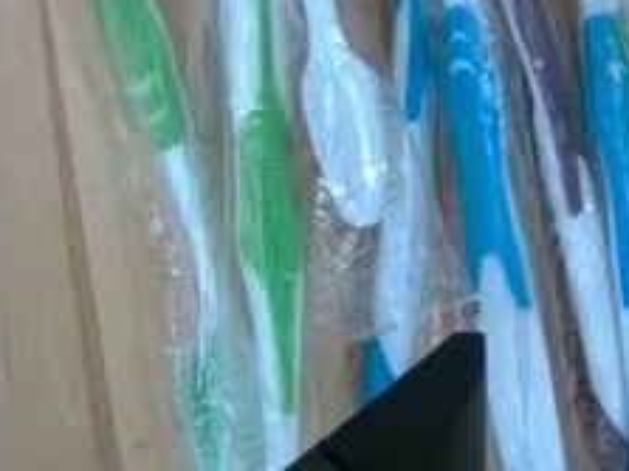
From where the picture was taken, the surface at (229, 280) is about 0.181 meters away.
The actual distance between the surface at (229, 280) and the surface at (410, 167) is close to 0.040 meters.
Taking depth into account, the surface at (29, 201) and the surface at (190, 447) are 0.053 meters apart.
